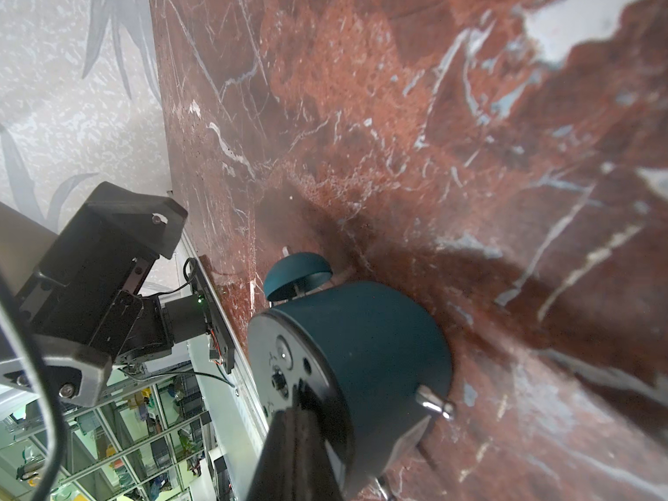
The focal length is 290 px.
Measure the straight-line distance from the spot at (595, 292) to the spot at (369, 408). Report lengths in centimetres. 6.5
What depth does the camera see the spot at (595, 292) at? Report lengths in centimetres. 8.3
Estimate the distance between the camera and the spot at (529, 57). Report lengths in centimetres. 8.3
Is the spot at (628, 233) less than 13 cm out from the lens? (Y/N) Y.
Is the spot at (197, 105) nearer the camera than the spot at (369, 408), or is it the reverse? spot at (369, 408)
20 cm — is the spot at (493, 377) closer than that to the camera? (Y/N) Y.
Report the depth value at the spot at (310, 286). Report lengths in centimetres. 15.8
